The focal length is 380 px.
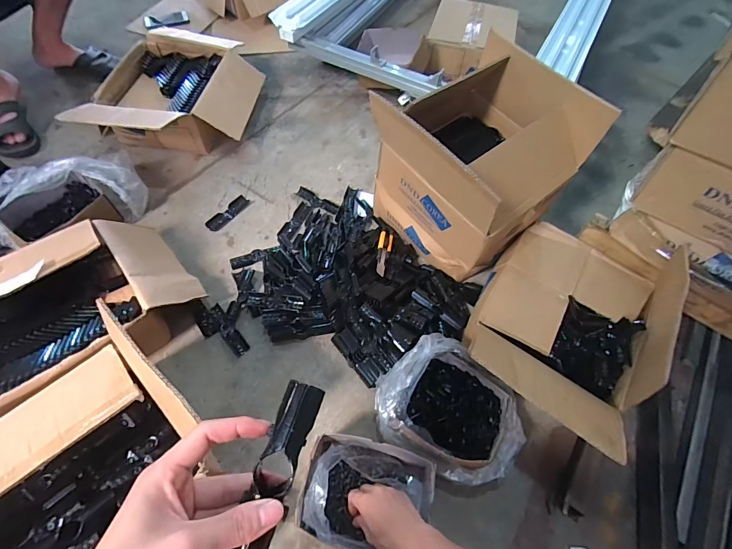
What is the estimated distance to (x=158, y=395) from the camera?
59.8 centimetres

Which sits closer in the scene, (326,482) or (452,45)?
(326,482)

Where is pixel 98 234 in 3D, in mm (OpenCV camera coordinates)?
(-539, -81, 770)

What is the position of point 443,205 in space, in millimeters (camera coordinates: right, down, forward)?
(147, -131, 728)

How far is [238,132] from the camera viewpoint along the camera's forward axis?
106.9 centimetres

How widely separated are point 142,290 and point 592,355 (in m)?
0.865

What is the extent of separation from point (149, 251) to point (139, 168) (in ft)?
1.212

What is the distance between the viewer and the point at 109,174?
36.21 inches

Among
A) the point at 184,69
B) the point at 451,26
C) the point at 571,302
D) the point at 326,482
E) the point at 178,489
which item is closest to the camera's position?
the point at 178,489

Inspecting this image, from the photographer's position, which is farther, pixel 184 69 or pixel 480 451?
pixel 184 69

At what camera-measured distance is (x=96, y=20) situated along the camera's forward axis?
1431 mm

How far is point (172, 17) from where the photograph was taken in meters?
1.456

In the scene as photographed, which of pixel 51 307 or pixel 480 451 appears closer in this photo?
pixel 480 451

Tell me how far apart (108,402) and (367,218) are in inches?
26.23

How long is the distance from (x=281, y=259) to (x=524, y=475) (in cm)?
65.5

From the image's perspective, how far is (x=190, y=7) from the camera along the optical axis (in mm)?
1481

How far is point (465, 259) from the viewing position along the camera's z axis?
0.781m

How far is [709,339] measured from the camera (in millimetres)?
848

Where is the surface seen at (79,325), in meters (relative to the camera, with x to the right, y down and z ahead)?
(-0.565, 0.100, 0.754)

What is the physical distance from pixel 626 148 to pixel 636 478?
37.74 inches

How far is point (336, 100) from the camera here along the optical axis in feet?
4.123

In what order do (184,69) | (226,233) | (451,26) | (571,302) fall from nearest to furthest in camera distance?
(571,302) → (226,233) → (184,69) → (451,26)

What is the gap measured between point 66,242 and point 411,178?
2.254 feet
